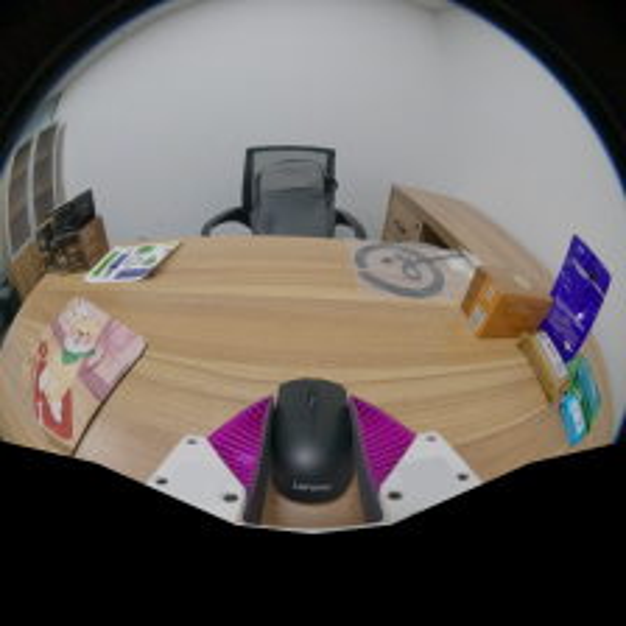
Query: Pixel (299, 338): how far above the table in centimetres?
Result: Around 0.0 centimetres
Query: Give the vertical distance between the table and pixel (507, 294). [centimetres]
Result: Around 7.3 centimetres
